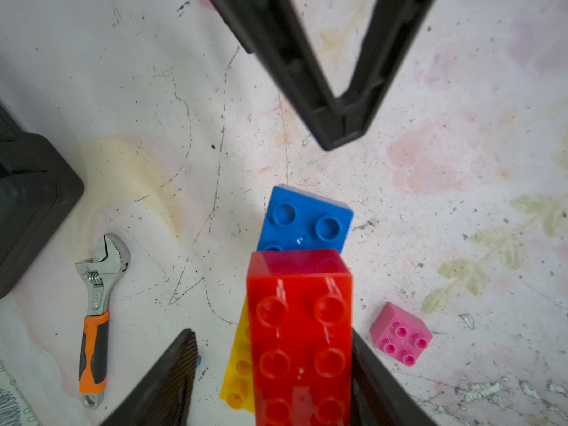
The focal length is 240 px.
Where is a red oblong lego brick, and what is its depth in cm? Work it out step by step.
Position in the image: (299, 283)
Opposite edges: (250, 337), (351, 337)
Size in the image = 351 - 250 = 101 px
True size ≈ 3.0 cm
Distance = focal length * true size / size in the image = 240 * 3.0 / 101 = 7.1 cm
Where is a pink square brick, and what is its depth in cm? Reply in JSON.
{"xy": [401, 334], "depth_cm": 18.4}
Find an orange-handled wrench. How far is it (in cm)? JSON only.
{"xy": [100, 271], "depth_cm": 23.9}
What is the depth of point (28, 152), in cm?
20.8
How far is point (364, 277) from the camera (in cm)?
20.5
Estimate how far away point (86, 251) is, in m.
0.256
